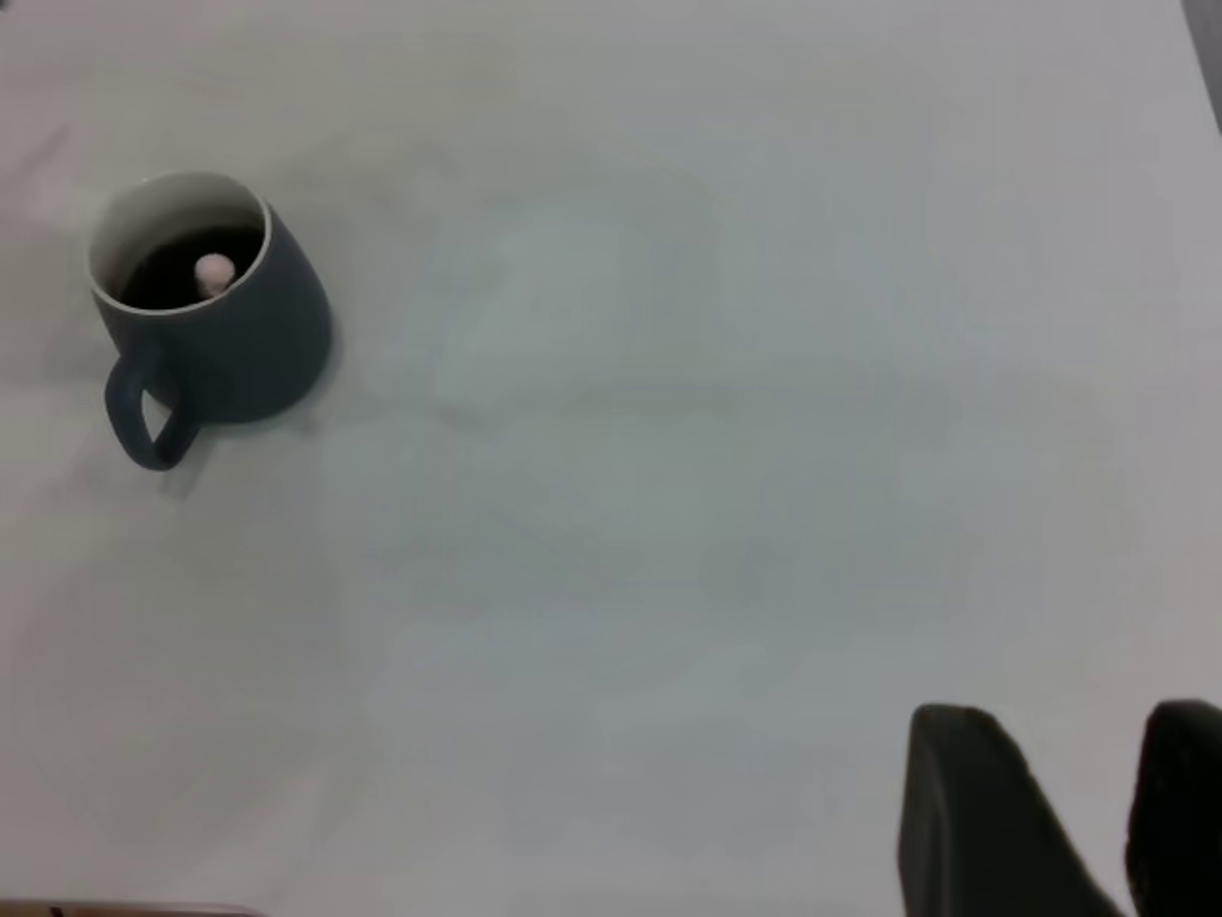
The cup width? I need it in inches. A rough figure will do. Tell me briefly.

Around 4 inches, I'd say.

i need the depth for the cup
I need it in inches. A rough figure will do. Tell me briefly.

Maybe 20 inches.

